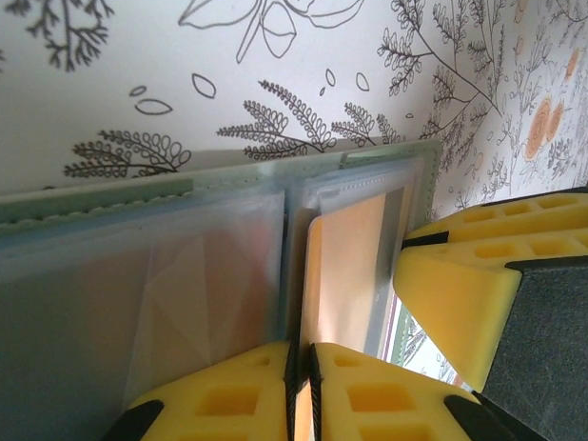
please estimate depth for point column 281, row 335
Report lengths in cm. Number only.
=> 9.5
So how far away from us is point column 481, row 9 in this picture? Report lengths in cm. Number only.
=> 13.3
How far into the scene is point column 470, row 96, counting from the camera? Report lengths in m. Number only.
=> 0.148
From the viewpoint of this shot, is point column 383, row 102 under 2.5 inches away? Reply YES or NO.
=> NO.
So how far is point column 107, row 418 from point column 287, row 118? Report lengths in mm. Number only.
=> 69
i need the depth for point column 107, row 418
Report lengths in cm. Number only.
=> 6.5
